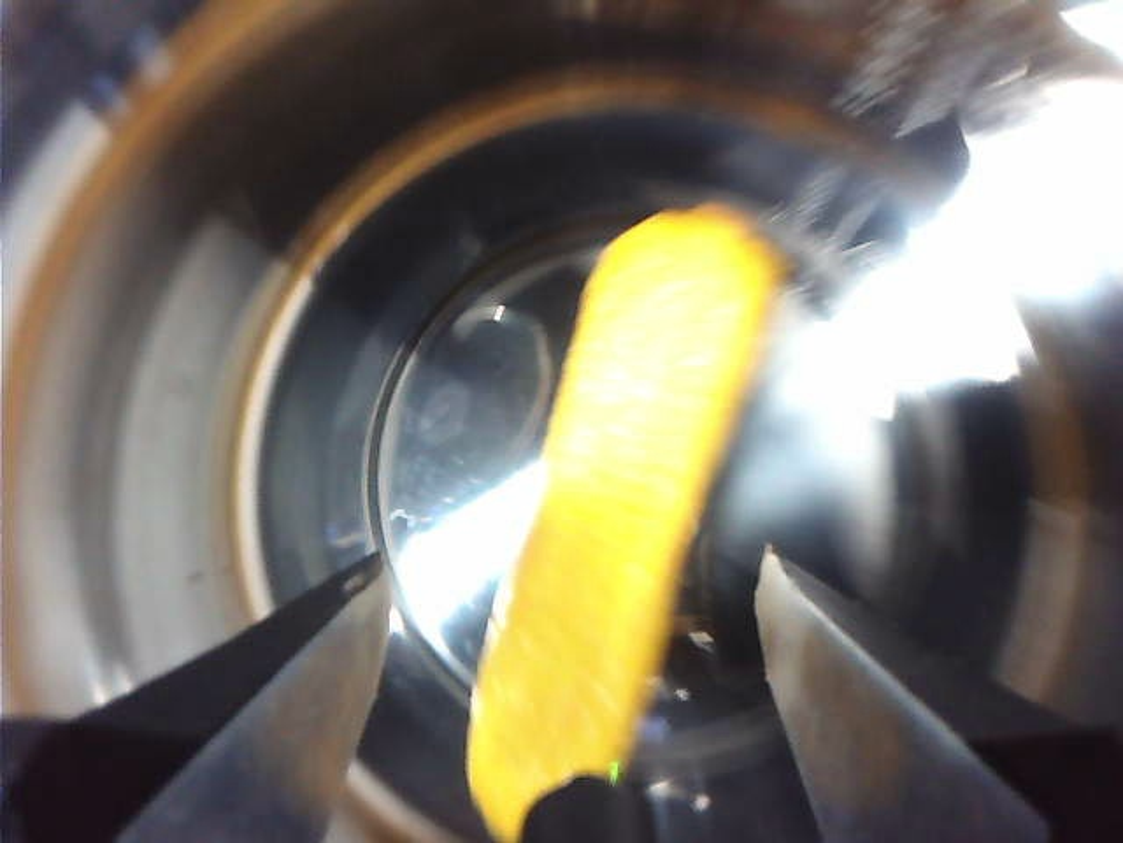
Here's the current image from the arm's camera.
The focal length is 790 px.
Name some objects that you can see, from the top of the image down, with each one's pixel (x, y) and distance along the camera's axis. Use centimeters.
- shiny metal pot: [811, 253]; 18.1 cm
- yellow sponge: [662, 357]; 15.0 cm

